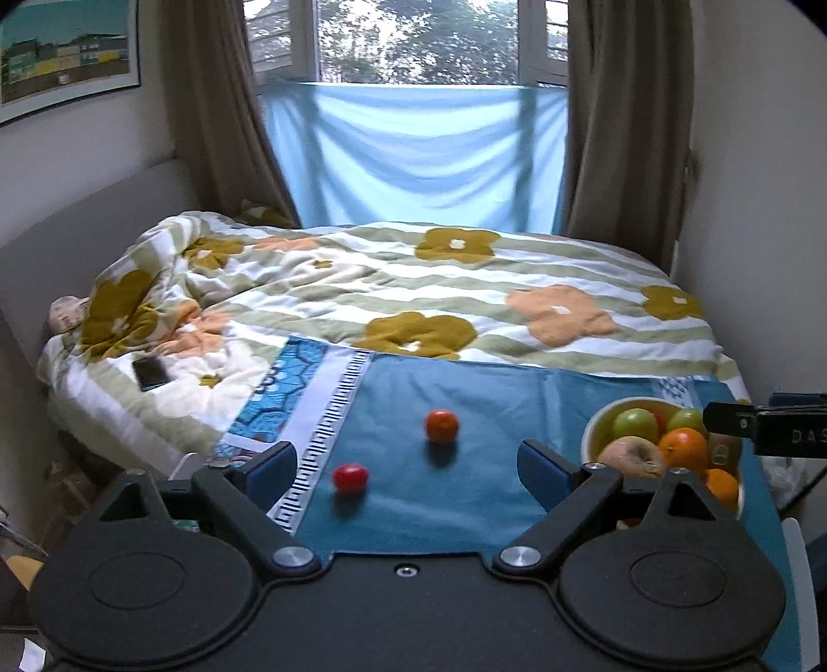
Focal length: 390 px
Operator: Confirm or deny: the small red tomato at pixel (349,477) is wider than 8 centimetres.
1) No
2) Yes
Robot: 1)
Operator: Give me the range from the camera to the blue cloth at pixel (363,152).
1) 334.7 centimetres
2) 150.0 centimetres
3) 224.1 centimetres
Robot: 2)
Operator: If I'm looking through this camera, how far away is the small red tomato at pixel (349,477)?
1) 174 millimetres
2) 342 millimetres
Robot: 2)
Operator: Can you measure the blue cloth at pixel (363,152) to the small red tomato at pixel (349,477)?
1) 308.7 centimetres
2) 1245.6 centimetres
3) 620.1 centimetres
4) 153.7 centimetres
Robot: 4)
